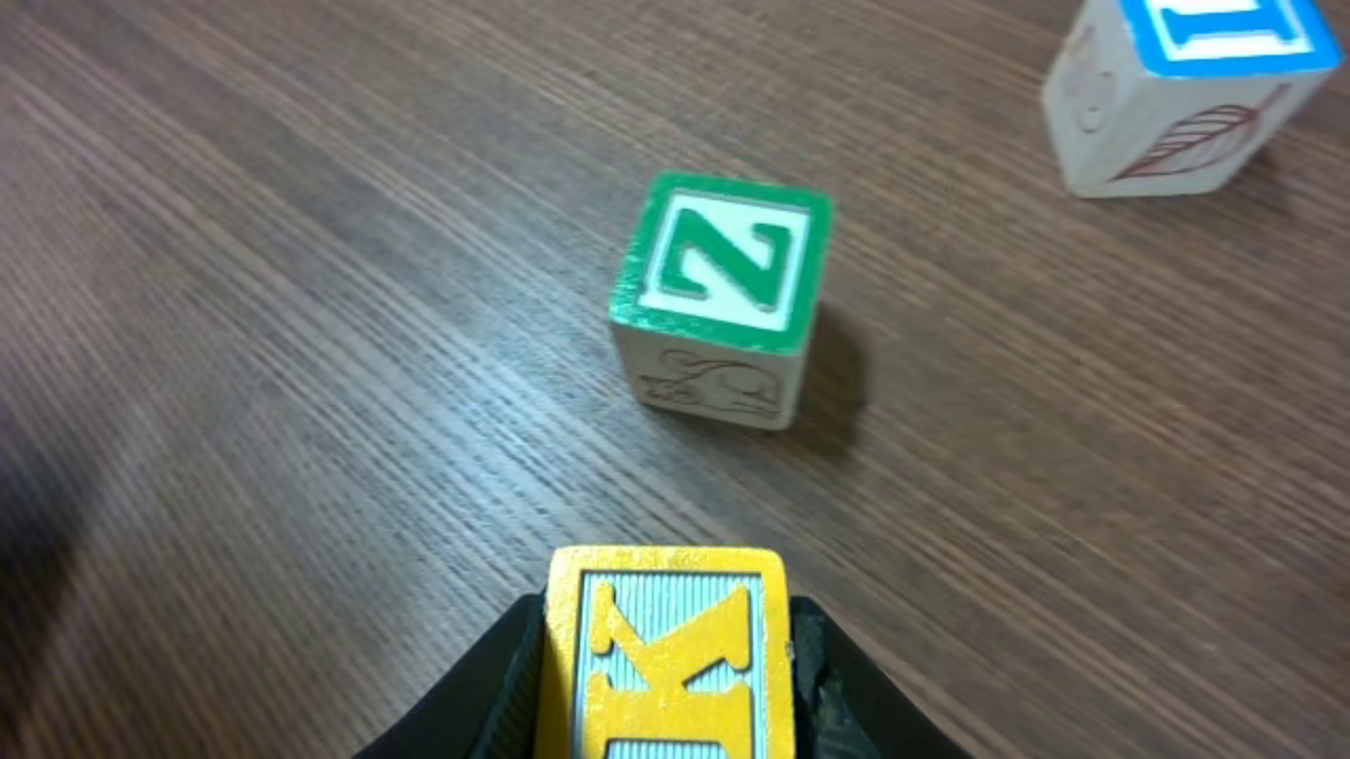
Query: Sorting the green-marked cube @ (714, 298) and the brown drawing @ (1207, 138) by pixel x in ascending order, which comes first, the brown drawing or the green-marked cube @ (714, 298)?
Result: the green-marked cube
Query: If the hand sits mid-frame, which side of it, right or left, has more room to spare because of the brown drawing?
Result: left
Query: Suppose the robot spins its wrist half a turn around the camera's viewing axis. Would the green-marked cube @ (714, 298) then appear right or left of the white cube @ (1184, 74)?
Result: right
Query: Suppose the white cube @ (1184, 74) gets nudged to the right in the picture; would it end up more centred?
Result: no
